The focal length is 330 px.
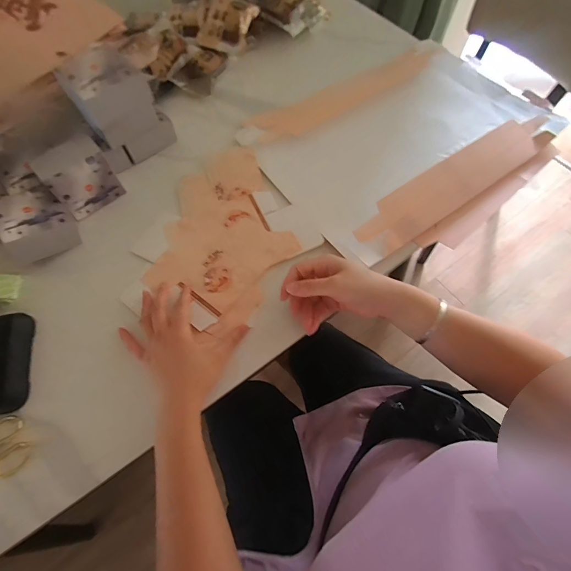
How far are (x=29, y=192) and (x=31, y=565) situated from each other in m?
1.48

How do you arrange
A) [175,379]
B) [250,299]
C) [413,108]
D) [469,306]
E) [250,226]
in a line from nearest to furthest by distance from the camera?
[175,379] → [250,299] → [250,226] → [413,108] → [469,306]

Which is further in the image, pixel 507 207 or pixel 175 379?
pixel 507 207

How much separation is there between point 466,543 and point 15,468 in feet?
1.48

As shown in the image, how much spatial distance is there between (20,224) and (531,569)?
0.60 metres

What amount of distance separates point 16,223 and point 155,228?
16.8cm

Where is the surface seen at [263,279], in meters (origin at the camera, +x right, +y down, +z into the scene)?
(-0.030, -0.009, 0.465)

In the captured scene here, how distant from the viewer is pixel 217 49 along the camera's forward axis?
0.64 meters

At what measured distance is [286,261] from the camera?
0.47 metres

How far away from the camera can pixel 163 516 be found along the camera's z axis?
12.97 inches

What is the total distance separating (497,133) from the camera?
0.53m

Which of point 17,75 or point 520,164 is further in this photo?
point 520,164

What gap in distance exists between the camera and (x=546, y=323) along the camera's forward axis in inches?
45.89

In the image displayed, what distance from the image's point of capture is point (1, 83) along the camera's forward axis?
462 millimetres

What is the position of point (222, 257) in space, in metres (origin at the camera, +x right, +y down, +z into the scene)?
(-0.090, -0.040, 0.478)

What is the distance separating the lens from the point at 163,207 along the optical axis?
1.705ft

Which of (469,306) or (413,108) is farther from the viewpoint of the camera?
(469,306)

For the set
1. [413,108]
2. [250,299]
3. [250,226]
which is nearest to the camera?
[250,299]

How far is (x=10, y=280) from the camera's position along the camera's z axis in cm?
44.1

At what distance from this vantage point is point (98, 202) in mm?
509

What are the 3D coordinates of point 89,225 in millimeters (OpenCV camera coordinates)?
(-297, -91, 504)

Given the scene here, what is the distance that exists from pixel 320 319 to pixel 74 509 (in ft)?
3.72

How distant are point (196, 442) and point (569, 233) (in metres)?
1.51
